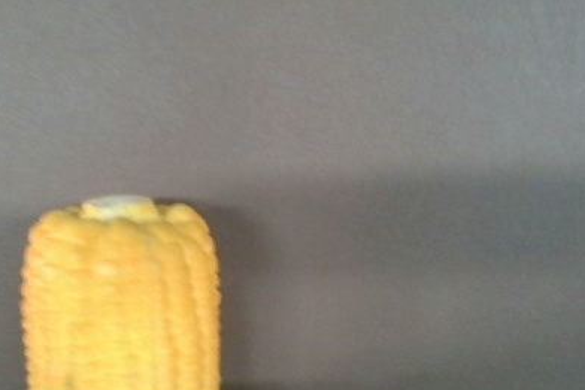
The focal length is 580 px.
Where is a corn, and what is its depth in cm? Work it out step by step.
Position in the image: (121, 269)
Edges: (27, 384), (218, 384)
Size in pixels = 218 − 27 = 191 px
Real size ≈ 4.8 cm
Distance from the camera = focal length × real size ÷ size in pixels = 580 × 4.8 ÷ 191 = 14.6 cm
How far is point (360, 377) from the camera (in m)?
0.179
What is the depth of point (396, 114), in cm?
16.8
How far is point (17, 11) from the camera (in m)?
0.167
